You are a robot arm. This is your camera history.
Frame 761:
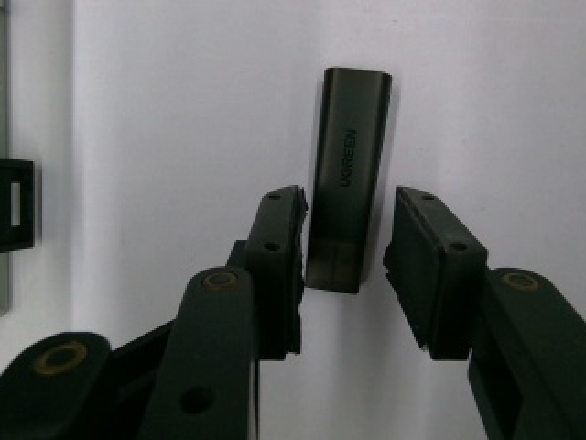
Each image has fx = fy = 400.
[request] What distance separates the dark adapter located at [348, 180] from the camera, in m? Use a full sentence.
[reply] As far as I can tell, the dark adapter located at [348, 180] is 0.107 meters from the camera.
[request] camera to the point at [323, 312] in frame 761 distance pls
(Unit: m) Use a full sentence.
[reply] Looking through the camera, the point at [323, 312] in frame 761 is about 0.122 meters away.
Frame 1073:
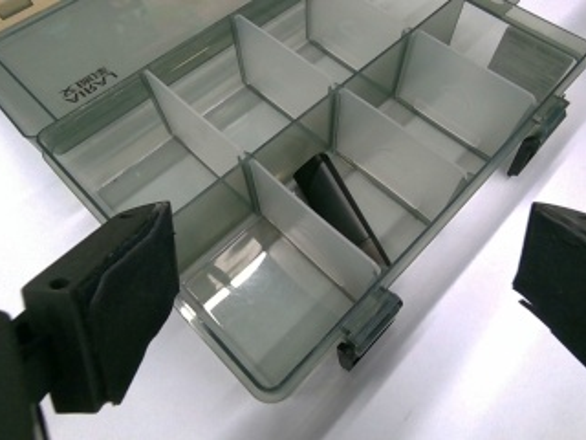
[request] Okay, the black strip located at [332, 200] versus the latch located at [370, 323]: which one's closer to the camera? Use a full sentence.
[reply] Of the black strip located at [332, 200] and the latch located at [370, 323], the camera is closer to the latch.
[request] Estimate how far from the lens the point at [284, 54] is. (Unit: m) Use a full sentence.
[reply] The picture puts the point at [284, 54] at a depth of 0.170 meters.
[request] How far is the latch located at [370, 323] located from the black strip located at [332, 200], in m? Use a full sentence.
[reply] The latch located at [370, 323] and the black strip located at [332, 200] sit about 0.060 meters from each other.
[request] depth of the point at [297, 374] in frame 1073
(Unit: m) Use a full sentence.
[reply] The point at [297, 374] in frame 1073 lies at roughly 0.111 meters from the camera.
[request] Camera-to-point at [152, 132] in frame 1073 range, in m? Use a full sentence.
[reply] The range from the camera to the point at [152, 132] in frame 1073 is 0.205 meters.
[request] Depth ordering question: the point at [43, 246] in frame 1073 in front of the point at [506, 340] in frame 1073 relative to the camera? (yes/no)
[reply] No
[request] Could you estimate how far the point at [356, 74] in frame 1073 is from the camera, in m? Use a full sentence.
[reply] The point at [356, 74] in frame 1073 appears at a camera distance of 0.162 meters.
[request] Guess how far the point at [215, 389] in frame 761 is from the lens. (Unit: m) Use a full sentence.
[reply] The distance from the camera to the point at [215, 389] in frame 761 is 0.051 meters.
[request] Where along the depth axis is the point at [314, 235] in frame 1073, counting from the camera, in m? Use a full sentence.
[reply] The camera sees the point at [314, 235] in frame 1073 at a depth of 0.142 meters.
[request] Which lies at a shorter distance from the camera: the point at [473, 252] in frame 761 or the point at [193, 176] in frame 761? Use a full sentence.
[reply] Comparing how far the point at [473, 252] in frame 761 and the point at [193, 176] in frame 761 are from the camera, the nearer is the point at [473, 252] in frame 761.
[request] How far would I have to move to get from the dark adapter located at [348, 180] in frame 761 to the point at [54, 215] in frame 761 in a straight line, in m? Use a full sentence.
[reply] The Euclidean distance from the dark adapter located at [348, 180] in frame 761 to the point at [54, 215] in frame 761 measures 0.095 meters.
